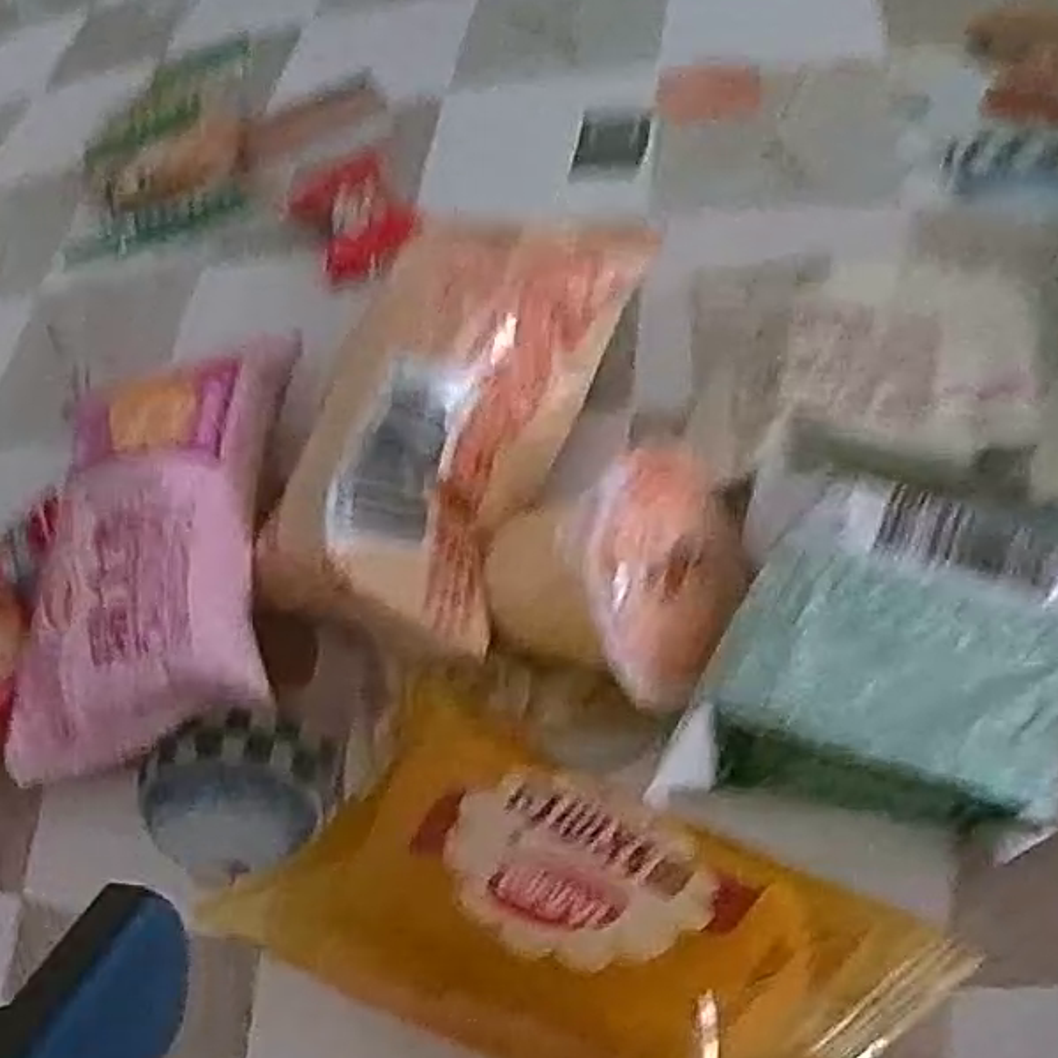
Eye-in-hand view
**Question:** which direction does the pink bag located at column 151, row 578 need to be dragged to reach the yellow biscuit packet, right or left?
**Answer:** right

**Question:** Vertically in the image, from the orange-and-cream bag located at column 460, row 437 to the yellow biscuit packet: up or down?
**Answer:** down

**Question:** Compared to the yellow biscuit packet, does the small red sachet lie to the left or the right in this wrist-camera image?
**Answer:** left

